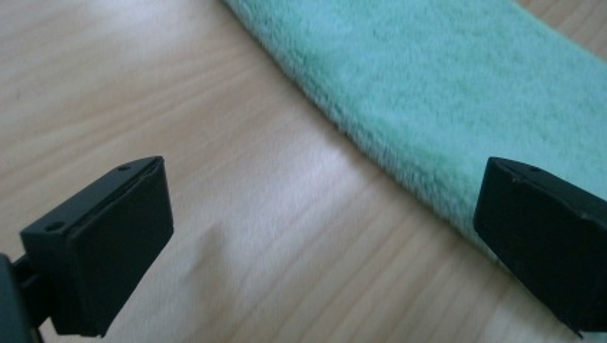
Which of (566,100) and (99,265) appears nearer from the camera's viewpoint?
(99,265)

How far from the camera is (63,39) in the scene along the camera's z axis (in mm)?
161

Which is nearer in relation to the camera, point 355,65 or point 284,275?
point 284,275

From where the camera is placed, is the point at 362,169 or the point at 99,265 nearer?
the point at 99,265

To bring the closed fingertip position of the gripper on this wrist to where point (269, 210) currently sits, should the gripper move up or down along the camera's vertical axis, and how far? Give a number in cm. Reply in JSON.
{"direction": "down", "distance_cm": 2.1}

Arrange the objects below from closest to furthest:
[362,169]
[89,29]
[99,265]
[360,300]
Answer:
1. [99,265]
2. [360,300]
3. [362,169]
4. [89,29]

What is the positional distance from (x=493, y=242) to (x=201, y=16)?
0.573ft

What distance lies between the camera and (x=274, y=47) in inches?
6.17

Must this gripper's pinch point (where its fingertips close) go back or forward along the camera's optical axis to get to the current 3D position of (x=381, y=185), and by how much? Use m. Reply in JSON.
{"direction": "forward", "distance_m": 0.025}

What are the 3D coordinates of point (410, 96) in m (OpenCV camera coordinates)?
(0.050, -0.036, 0.147)

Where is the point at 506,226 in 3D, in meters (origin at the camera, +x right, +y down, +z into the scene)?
(0.049, 0.013, 0.075)

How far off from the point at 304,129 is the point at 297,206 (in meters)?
0.04

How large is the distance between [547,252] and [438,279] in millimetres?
58

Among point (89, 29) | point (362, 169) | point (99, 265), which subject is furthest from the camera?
point (89, 29)

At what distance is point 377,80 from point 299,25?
51 millimetres

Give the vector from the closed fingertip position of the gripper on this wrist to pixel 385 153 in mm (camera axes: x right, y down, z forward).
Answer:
(30, -3, 26)

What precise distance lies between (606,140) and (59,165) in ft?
0.80

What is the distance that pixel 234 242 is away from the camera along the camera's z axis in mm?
121

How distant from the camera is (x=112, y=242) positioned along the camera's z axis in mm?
64

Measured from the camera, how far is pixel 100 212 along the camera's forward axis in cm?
6.1

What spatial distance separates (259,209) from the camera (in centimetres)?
12.7

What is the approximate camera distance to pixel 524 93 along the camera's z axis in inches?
5.93

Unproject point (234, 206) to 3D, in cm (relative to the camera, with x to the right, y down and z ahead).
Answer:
(-2.8, 1.4, 12.7)

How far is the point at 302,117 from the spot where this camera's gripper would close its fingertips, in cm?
4.4

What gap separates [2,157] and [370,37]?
6.99 inches

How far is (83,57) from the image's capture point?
0.16 metres

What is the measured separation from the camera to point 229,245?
121 mm
